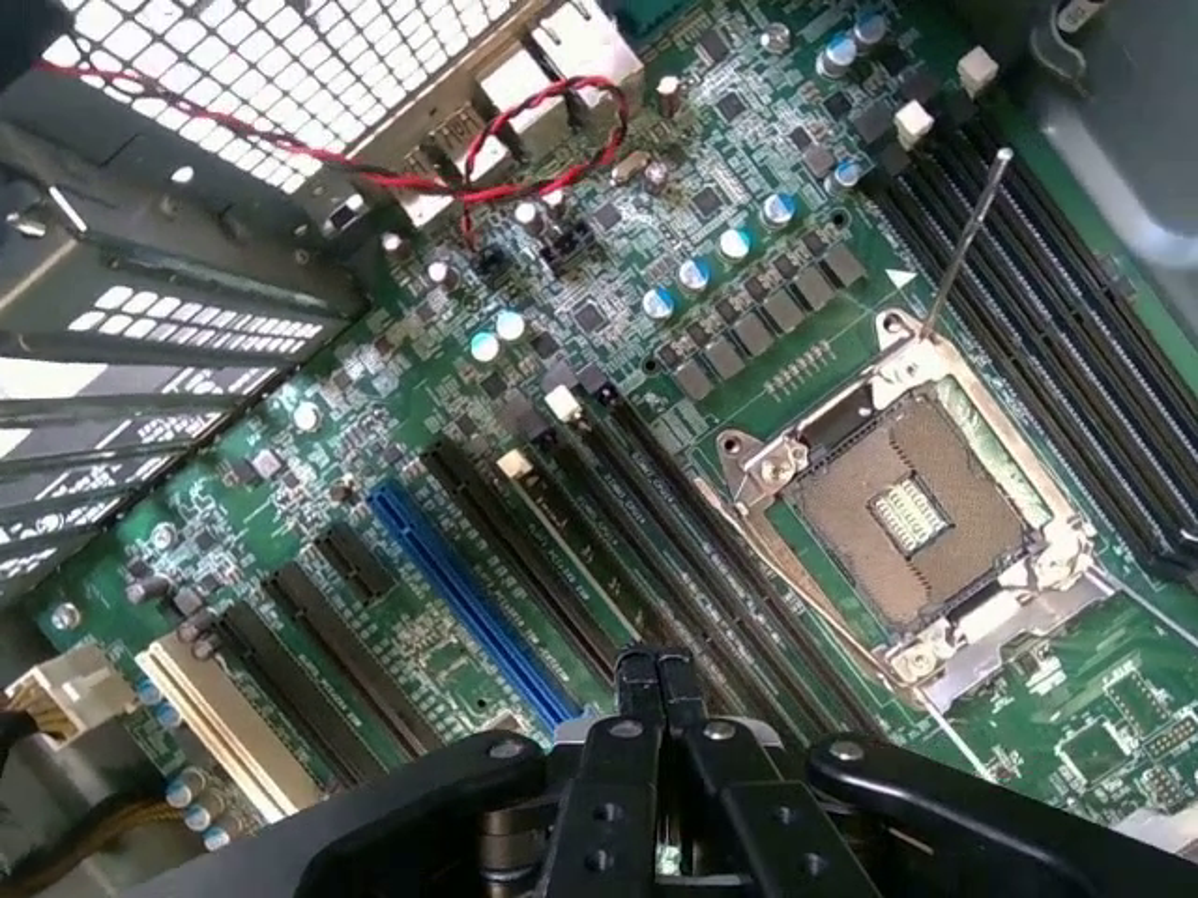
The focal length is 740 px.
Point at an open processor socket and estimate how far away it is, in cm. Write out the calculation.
Pixel: (914, 515)
Edge pixels: (841, 568), (1021, 434)
Apparent size = √((1021 - 841)² + (568 - 434)²) = 224 px
Physical size ≈ 6.3 cm
Depth = focal length · physical size / apparent size = 740 · 6.3 / 224 = 20.8 cm
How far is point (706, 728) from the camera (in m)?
0.113
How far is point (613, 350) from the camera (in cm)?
21.0
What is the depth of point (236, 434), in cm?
21.8
